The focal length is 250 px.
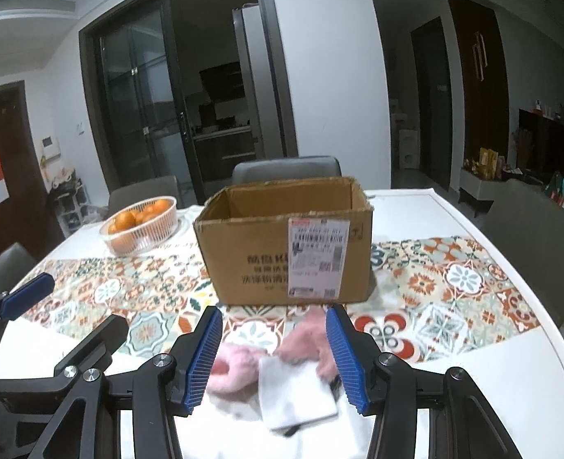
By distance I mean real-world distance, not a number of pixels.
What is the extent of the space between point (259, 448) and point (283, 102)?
4.977 feet

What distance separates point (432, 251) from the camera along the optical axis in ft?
1.43

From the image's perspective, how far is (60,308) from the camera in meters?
0.40

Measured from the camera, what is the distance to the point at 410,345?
270 mm

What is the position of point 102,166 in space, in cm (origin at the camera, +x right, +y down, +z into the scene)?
(-143.3, -53.2, 161.7)

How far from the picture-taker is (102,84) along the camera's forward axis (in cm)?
137.2

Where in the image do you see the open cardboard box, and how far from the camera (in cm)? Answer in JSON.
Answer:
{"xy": [284, 244], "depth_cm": 31.3}

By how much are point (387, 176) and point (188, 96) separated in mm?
3160

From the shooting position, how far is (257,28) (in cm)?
125.6

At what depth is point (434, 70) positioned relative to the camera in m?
2.14

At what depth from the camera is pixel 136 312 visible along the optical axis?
38.6 cm

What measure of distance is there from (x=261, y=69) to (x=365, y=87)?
660mm

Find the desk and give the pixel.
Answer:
(494, 372)

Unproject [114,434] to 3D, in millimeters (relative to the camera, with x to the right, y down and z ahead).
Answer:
(-54, 65, 47)

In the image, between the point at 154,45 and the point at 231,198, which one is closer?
the point at 231,198

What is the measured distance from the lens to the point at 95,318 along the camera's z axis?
1.228 feet

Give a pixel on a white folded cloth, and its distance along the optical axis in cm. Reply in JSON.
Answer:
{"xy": [295, 391], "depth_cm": 21.1}

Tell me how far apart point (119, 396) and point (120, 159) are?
7.116 feet

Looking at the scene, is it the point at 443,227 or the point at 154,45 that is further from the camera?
the point at 154,45

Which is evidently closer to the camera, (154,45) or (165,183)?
(165,183)
